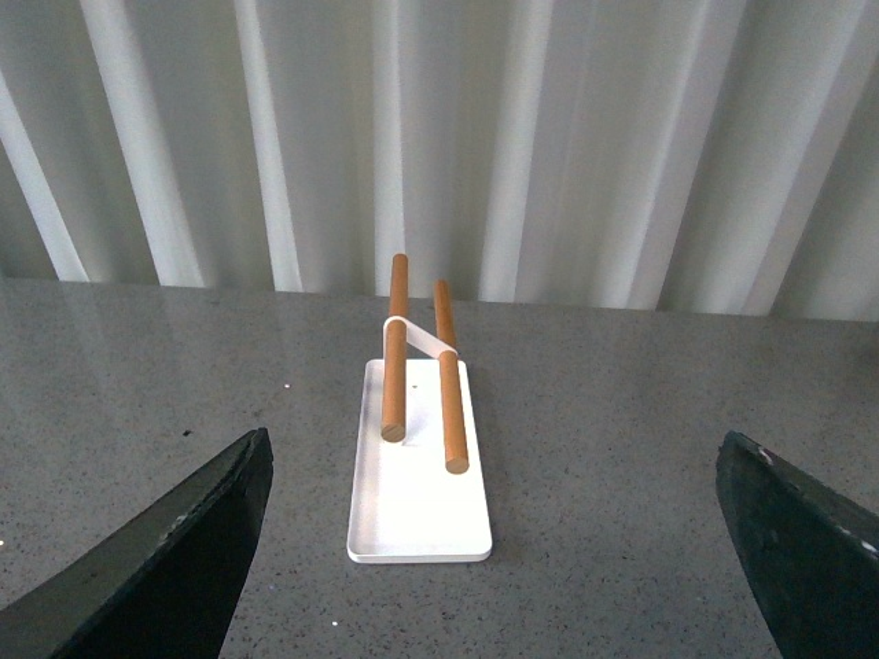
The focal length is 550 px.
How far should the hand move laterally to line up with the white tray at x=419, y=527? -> 24 millimeters left
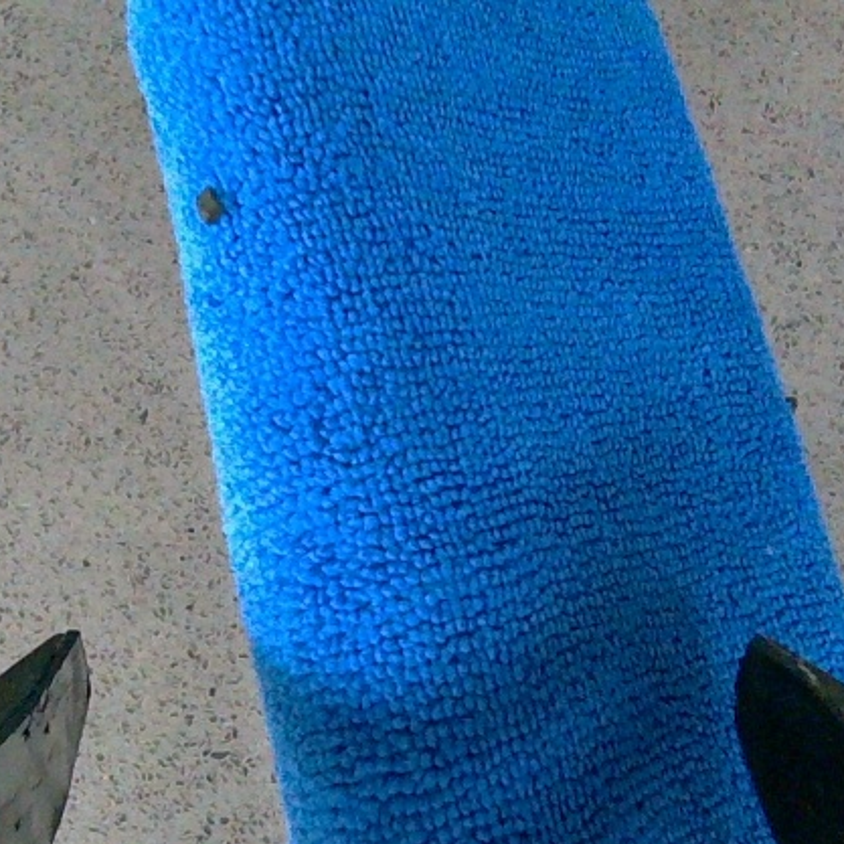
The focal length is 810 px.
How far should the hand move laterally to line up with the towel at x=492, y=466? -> 11 millimeters right
